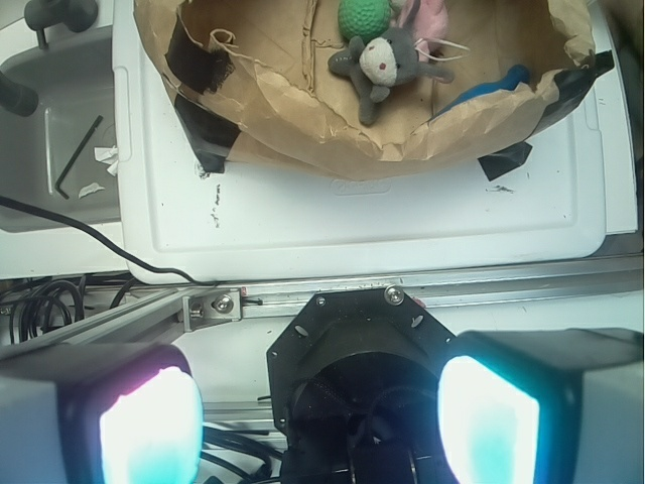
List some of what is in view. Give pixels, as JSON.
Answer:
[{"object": "bottle", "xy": [484, 89]}]

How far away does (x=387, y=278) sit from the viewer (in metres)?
0.286

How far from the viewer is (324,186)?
0.291 meters

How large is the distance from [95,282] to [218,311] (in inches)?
5.52

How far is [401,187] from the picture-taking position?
0.286m

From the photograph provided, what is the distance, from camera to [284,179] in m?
0.292

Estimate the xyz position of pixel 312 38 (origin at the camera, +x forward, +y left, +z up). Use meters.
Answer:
(0.293, -0.006, 0.188)

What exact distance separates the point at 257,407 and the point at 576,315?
30.1 cm

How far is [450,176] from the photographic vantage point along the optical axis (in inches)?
11.18

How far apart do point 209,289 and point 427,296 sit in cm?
19.1

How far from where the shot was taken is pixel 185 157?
29.6cm

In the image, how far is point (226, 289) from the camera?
0.292 metres

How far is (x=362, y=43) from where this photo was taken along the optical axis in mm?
266

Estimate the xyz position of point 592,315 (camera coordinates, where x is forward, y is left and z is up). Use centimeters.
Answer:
(28.1, -26.1, -6.2)
